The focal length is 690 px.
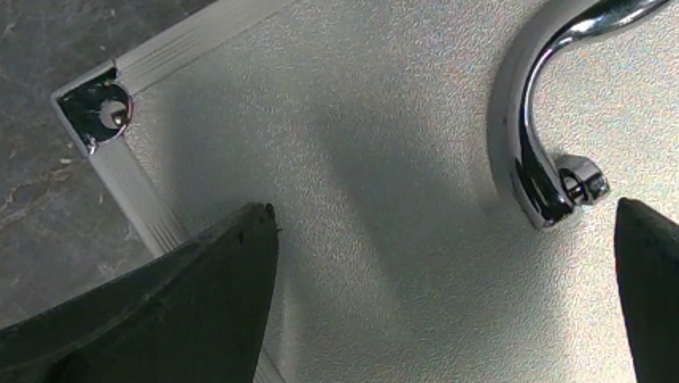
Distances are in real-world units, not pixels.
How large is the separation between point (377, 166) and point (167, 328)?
7.0 cm

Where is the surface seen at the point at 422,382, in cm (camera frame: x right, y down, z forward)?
(2.0, 4.4, 16.2)

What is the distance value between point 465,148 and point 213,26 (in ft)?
0.203

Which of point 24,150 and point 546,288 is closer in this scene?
point 546,288

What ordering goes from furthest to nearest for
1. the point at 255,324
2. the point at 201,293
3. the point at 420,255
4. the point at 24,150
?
the point at 24,150, the point at 420,255, the point at 255,324, the point at 201,293

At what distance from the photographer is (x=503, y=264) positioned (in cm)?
16.0

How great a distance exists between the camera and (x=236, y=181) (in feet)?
0.514

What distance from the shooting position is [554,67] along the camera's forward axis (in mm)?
154

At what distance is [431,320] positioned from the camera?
161mm

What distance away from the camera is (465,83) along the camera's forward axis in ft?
0.506

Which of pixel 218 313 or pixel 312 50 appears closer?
pixel 218 313

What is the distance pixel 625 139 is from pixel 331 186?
0.233ft

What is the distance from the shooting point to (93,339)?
85 millimetres

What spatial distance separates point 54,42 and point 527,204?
23.6cm

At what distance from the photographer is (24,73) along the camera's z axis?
1.023 feet

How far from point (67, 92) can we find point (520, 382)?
0.120 meters

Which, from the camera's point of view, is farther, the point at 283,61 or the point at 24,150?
the point at 24,150

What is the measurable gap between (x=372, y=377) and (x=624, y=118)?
0.085 meters

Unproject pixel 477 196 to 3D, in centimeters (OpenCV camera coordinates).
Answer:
(3.2, 0.1, 15.8)

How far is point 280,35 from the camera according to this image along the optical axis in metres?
0.153

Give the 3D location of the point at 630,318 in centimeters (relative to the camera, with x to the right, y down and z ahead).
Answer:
(5.7, 2.5, 13.0)

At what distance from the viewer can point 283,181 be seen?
157 mm

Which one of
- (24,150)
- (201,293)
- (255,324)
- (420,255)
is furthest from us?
(24,150)
